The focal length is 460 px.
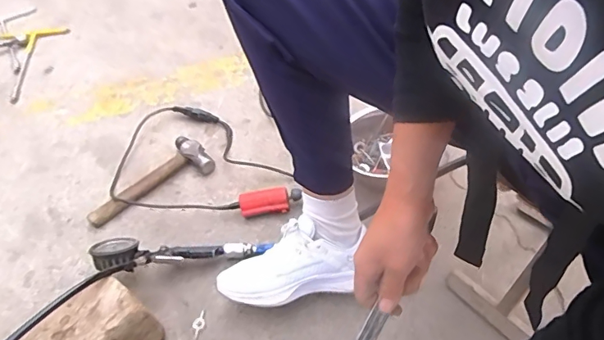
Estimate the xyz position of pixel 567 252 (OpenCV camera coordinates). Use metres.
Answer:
(0.200, 0.062, 0.325)

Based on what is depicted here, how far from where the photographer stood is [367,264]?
16.88 inches

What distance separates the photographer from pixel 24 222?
3.079 ft

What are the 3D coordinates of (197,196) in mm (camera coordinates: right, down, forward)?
(-200, 55, 944)

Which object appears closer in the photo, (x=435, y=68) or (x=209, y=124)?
(x=435, y=68)

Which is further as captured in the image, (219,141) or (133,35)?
(133,35)

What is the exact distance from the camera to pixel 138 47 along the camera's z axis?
4.290 ft

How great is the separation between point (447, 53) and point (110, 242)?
27.72 inches

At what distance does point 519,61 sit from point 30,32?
146.1cm

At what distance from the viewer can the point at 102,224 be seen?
2.966 feet

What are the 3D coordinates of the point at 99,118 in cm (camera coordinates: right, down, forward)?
(-45.0, -11.2, 112.6)

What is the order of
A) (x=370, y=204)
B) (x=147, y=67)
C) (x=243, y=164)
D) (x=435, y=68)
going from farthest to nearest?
1. (x=147, y=67)
2. (x=243, y=164)
3. (x=370, y=204)
4. (x=435, y=68)

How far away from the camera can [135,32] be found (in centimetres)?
135.7

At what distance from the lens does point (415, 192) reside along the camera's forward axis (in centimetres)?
40.3

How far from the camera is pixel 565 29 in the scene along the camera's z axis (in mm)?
174

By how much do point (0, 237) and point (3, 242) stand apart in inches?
0.75

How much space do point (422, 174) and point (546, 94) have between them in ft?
0.69

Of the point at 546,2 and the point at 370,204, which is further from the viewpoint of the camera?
the point at 370,204

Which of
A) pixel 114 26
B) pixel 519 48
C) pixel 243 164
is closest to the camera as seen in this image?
pixel 519 48

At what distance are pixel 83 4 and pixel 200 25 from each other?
1.268ft

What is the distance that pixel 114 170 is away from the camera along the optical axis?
98.9cm

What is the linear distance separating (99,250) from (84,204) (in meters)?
0.20

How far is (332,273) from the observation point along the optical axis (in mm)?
697
